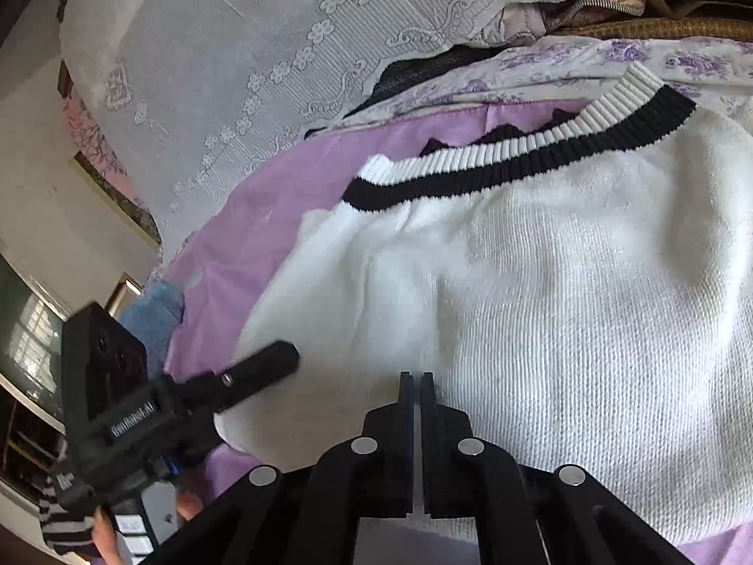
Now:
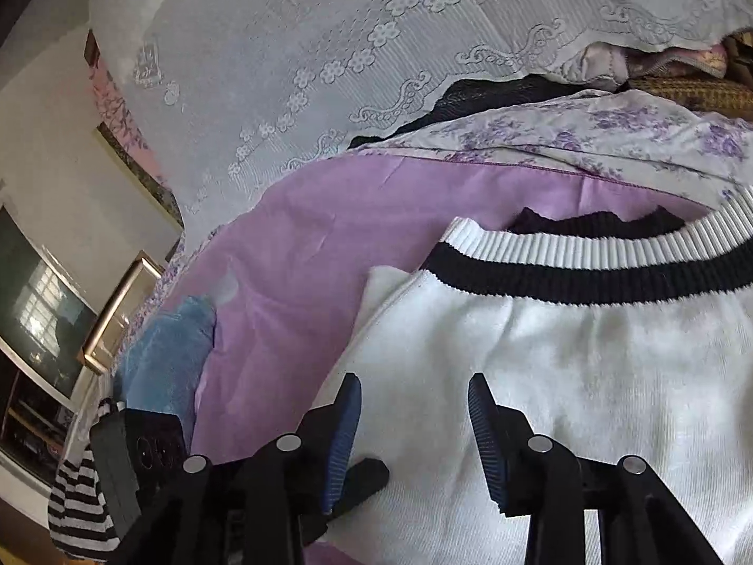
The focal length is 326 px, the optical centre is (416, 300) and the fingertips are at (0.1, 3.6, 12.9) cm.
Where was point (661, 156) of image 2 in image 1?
[560, 74]
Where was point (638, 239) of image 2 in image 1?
[531, 134]
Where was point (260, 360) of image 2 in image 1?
[211, 315]
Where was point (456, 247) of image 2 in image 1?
[368, 179]
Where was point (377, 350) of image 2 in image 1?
[296, 271]
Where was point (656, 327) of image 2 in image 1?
[544, 188]
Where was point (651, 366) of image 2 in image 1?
[539, 218]
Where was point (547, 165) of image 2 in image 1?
[458, 108]
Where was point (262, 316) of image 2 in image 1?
[215, 279]
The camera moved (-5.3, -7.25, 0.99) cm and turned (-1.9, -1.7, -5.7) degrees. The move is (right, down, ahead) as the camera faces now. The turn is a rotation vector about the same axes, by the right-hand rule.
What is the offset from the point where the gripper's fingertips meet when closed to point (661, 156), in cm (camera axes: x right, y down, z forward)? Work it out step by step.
Match in image 1: (560, 74)
Lens distortion: too large to triangulate
Depth by eye ~ 19.7 cm
Right of the camera ~ 20.7 cm
Down from the camera ~ -12.1 cm
From the fingertips = (right, down, depth) - fingertips = (20.7, -12.1, 19.7) - (0.1, 3.6, 12.9) = (20.6, -15.7, 6.8) cm
Would the fingertips close on that exact spot? no
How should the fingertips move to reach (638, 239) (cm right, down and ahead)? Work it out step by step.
Match in image 1: (531, 134)
Lens distortion: too large to triangulate
Depth by eye ~ 18.4 cm
Right of the camera ~ 15.3 cm
Down from the camera ~ -4.2 cm
From the fingertips = (right, down, depth) - fingertips = (15.3, -4.2, 18.4) - (0.1, 3.6, 12.9) = (15.2, -7.8, 5.5) cm
Would the fingertips close on that exact spot? no
